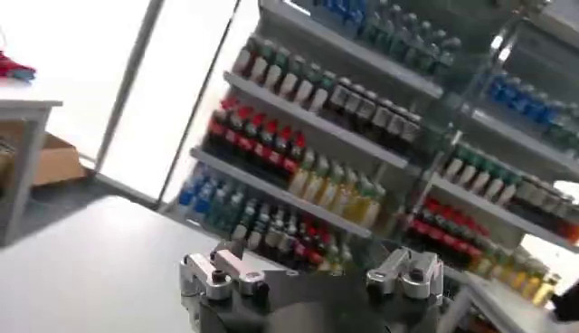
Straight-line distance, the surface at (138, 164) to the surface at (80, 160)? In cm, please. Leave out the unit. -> 37
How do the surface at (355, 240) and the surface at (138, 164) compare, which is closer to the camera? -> surface at (355, 240)
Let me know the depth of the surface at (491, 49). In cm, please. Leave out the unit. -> 116
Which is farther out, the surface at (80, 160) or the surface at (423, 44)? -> surface at (80, 160)
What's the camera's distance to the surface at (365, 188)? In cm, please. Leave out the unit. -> 135
